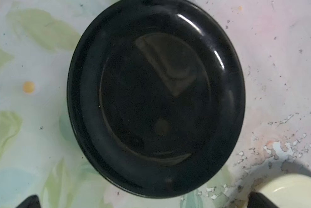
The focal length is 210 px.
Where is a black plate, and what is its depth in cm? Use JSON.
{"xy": [156, 93], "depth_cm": 18.1}
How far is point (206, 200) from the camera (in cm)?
18.7
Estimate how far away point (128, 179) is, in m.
0.16
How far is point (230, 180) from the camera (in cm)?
19.6
